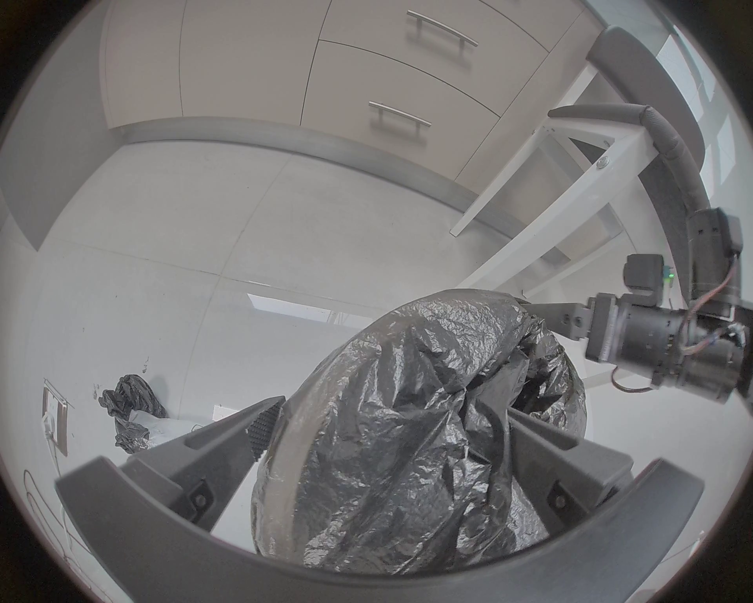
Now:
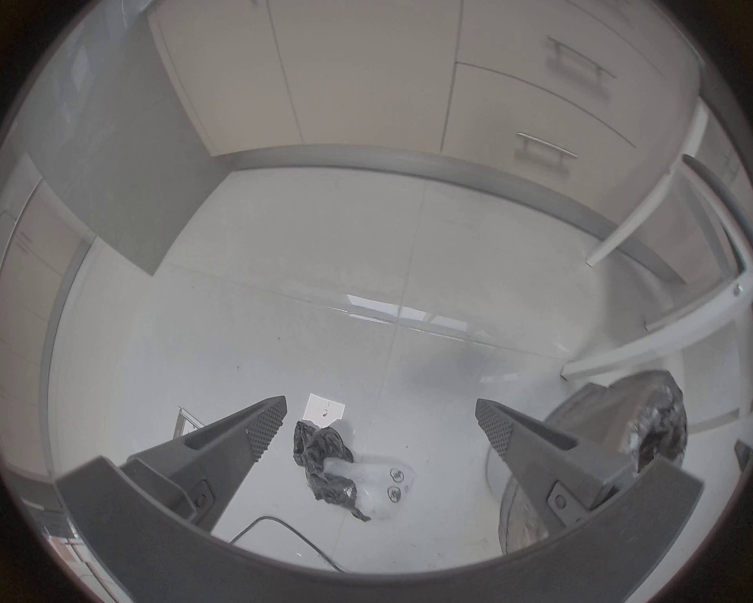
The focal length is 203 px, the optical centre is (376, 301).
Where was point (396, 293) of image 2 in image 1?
[226, 248]
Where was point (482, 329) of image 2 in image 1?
[311, 282]
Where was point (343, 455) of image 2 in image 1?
[152, 409]
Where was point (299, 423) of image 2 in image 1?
[125, 377]
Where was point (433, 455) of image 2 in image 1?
hidden
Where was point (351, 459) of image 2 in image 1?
[162, 415]
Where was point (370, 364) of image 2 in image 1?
[188, 316]
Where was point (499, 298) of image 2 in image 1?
[336, 254]
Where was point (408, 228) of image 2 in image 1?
[256, 192]
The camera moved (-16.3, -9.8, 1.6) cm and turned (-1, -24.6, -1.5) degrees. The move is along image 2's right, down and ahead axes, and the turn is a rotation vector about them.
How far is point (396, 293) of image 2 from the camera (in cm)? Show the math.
In image 1: (226, 248)
Lens distortion: too large to triangulate
Depth by eye ≈ 40.0 cm
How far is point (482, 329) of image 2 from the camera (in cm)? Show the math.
In image 1: (311, 282)
Lens distortion: too large to triangulate
Depth by eye ≈ 36.4 cm
